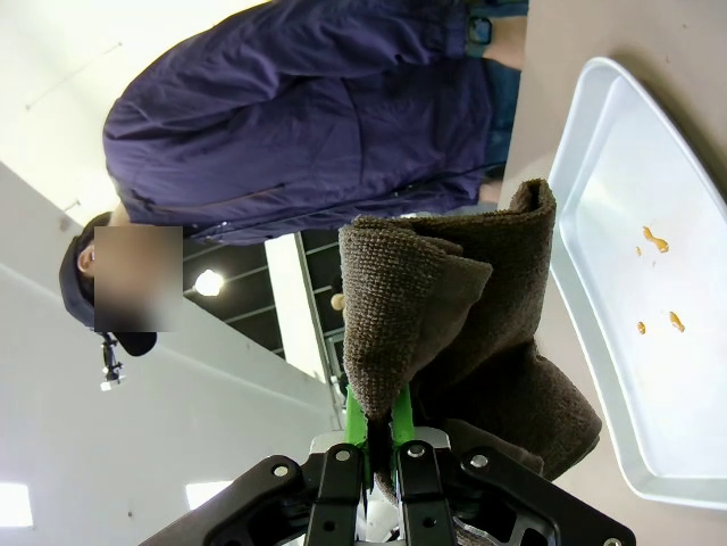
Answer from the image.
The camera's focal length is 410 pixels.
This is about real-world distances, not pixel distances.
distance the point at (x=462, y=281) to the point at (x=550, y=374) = 0.078 m
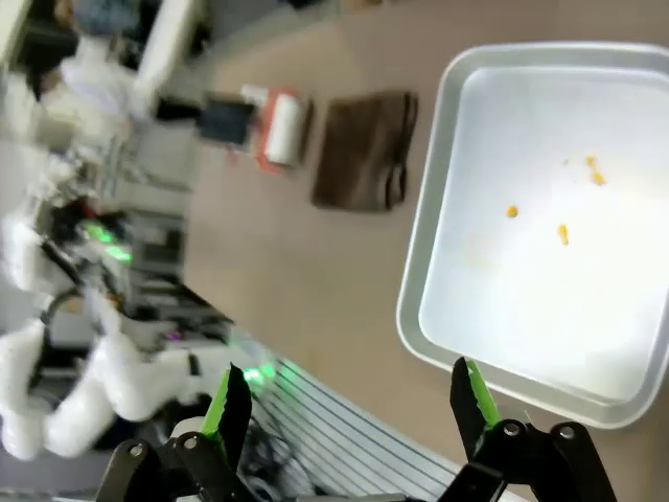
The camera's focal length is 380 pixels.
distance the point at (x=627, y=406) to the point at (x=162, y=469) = 0.357 m
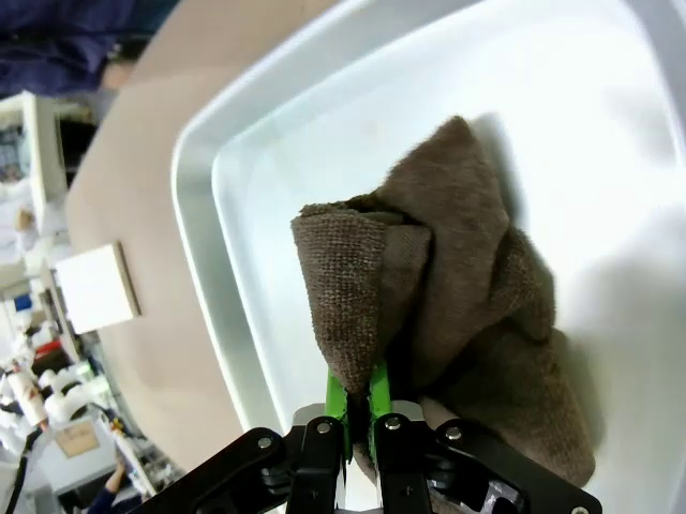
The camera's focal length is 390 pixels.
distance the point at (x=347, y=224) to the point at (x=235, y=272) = 0.172 m
